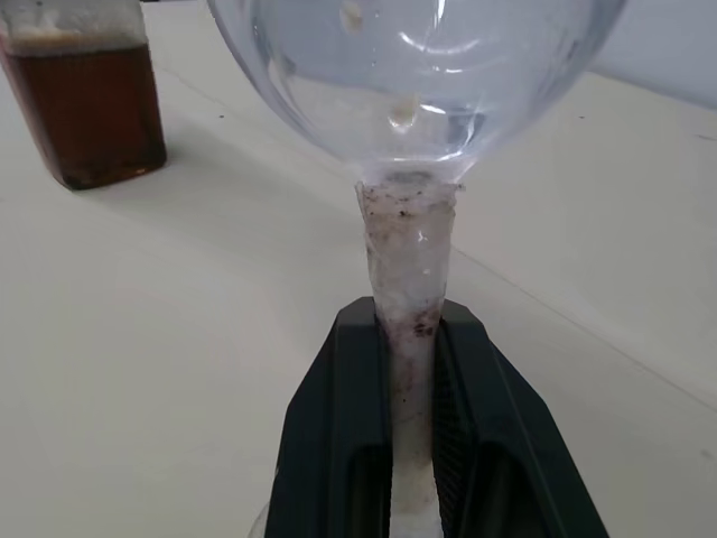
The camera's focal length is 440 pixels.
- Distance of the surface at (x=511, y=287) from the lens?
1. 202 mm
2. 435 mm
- 1
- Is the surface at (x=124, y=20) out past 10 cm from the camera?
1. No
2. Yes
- 2
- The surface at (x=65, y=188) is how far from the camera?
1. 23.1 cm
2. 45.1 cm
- 1
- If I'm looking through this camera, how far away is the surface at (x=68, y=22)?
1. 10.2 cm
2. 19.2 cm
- 2
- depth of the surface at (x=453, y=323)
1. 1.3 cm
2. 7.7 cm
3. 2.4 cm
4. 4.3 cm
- 2
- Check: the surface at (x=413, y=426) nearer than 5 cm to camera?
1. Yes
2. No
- 2
